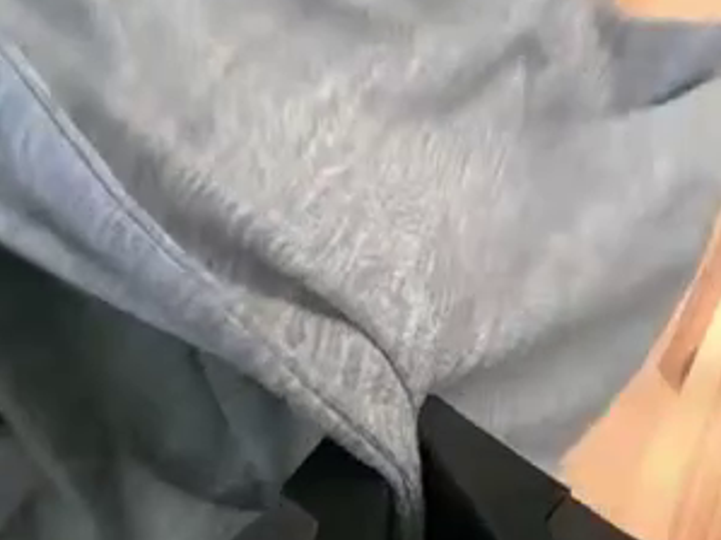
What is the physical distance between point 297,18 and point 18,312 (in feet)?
0.311

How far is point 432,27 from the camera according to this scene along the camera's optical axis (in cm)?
20.8

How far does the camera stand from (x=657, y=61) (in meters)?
0.265

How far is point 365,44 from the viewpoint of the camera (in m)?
0.191

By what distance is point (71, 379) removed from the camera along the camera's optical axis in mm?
132

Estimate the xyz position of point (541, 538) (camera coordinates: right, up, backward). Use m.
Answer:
(0.015, -0.023, -0.065)

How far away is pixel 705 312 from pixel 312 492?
0.259 m

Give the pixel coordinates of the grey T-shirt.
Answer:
[377,408]

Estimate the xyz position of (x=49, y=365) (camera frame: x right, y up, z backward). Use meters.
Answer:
(-0.053, -0.016, -0.130)

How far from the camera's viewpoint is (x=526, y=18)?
0.232 metres

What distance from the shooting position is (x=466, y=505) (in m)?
0.073

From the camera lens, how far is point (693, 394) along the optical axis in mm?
280

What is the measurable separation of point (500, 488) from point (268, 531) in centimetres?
2.4

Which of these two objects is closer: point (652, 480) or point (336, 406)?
point (336, 406)

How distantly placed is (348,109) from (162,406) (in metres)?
0.081

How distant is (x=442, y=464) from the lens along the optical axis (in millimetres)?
82

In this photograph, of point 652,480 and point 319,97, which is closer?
point 319,97
